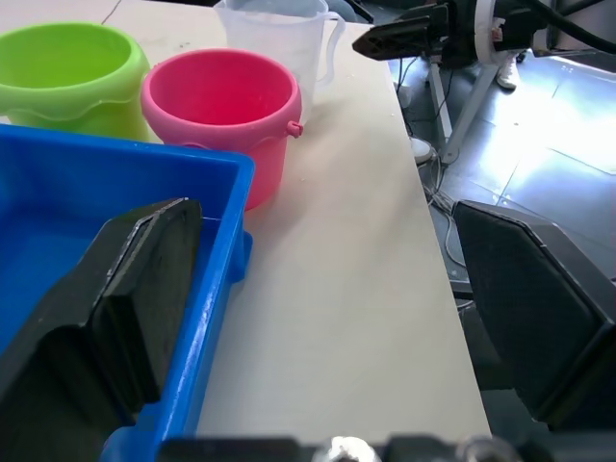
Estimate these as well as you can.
spatial distance the surface at (114, 369) to the surface at (87, 123) ... 26 cm
the surface at (87, 123) z distance from camera ... 27 cm
the surface at (461, 188) vs the surface at (444, 272) farther ... The surface at (461, 188)
farther object (the surface at (541, 268) | the surface at (418, 191)) ... The surface at (418, 191)
true distance the surface at (461, 188) to the surface at (233, 130) ... 138 cm
point-to-point distance the surface at (541, 268)–the surface at (444, 272) ... 26 cm
the surface at (114, 369) distance from viewpoint ... 6 cm
camera-to-surface at (233, 130) distance ... 25 cm
